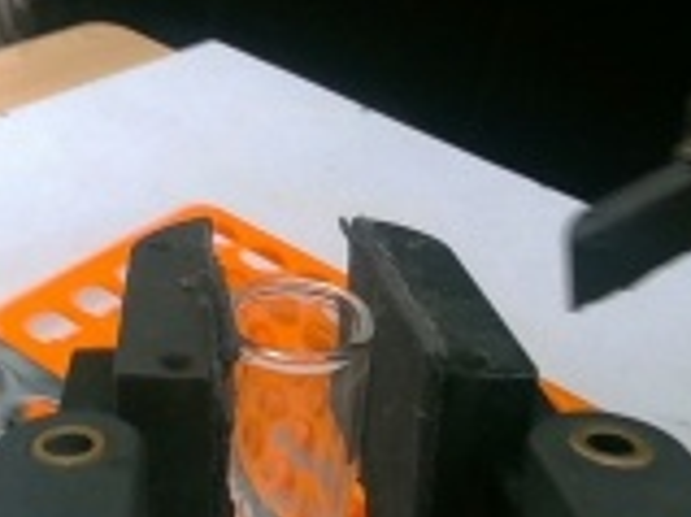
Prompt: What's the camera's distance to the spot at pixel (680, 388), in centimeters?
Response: 43.6

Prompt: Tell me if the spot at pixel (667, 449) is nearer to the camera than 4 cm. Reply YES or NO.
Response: NO

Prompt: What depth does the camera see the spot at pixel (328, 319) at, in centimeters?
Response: 9.6

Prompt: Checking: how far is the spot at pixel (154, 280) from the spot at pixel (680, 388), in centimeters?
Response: 38.1

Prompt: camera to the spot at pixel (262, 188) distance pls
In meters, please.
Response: 0.501

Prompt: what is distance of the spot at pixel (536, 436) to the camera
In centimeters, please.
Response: 7.7

